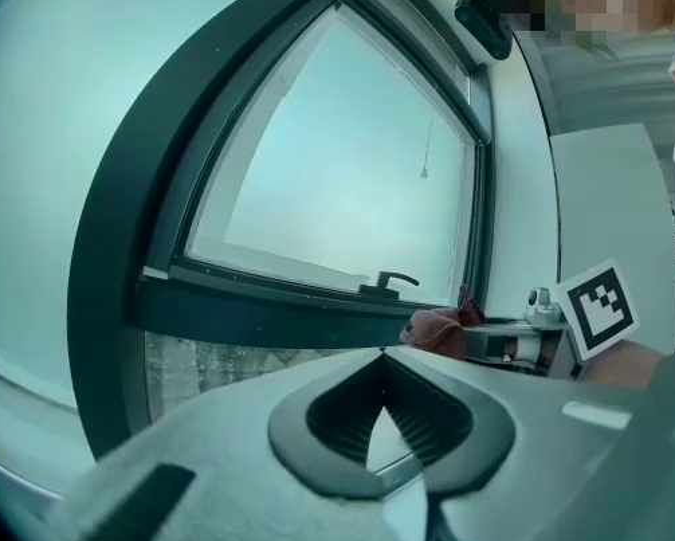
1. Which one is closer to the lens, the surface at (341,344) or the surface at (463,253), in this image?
The surface at (341,344), I think.
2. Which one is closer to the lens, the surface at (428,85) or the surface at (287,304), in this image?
The surface at (287,304), I think.
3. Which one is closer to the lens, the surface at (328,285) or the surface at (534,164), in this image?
The surface at (328,285), I think.
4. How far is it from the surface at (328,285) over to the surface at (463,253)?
Approximately 54.6 cm.
